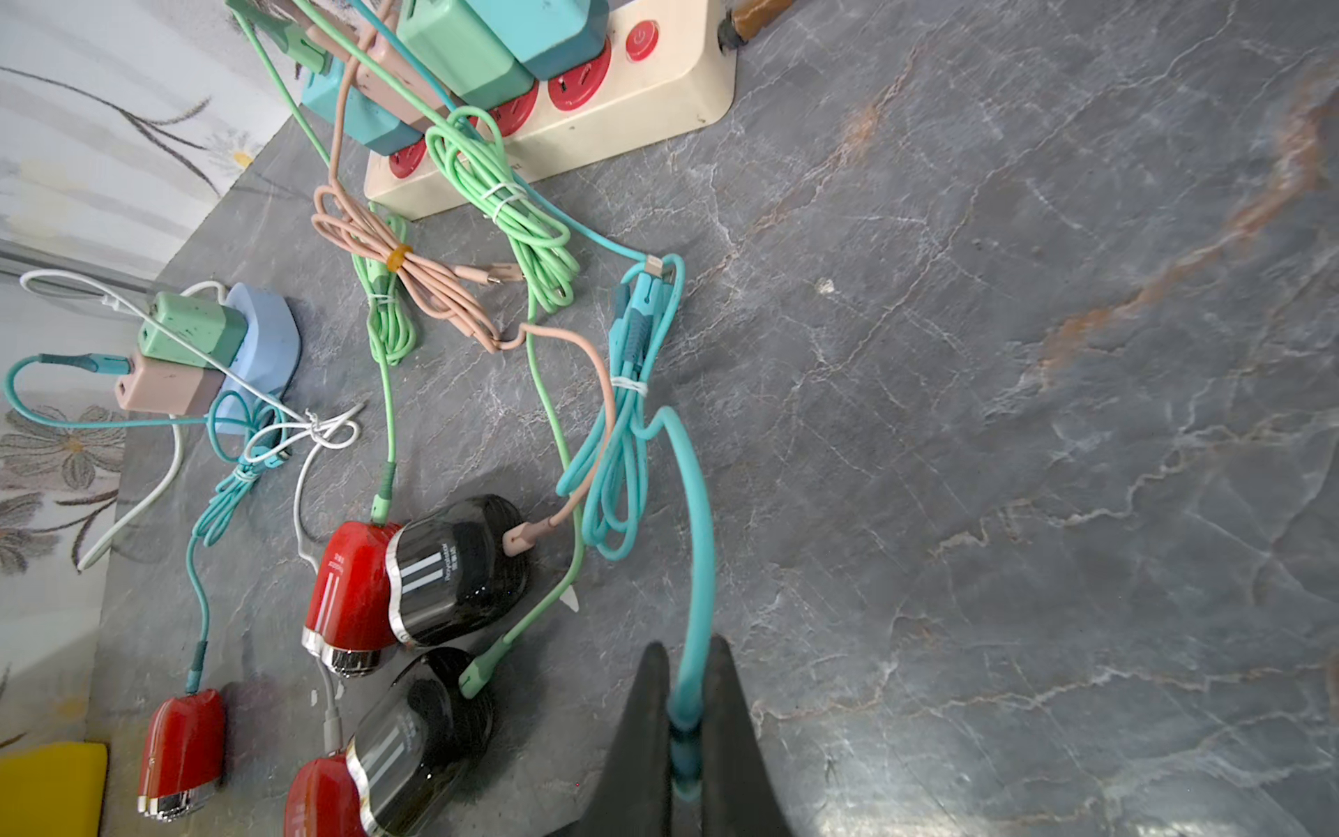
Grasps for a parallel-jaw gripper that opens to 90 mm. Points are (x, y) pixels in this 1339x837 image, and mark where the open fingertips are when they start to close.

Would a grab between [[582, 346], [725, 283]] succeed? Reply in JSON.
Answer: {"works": true}

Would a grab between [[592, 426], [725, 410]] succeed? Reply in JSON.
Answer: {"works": false, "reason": "blocked"}

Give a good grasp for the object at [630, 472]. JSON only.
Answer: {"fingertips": [[592, 317], [696, 415]]}

